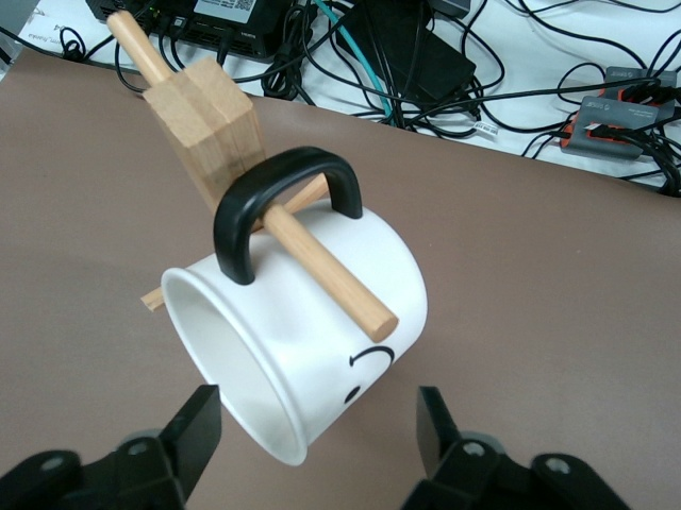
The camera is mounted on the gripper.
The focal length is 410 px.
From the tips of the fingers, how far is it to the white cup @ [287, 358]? About 3.8 centimeters.
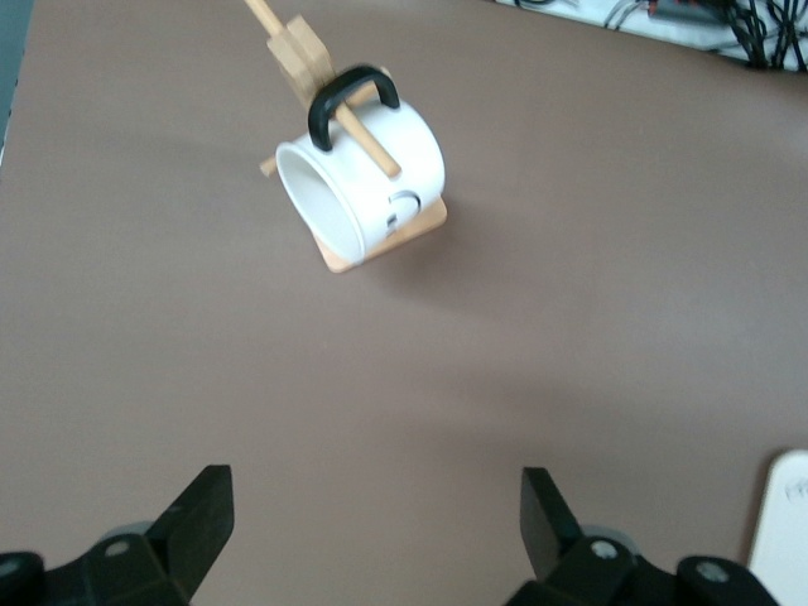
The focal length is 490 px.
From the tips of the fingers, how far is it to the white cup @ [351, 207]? About 19.5 centimeters.
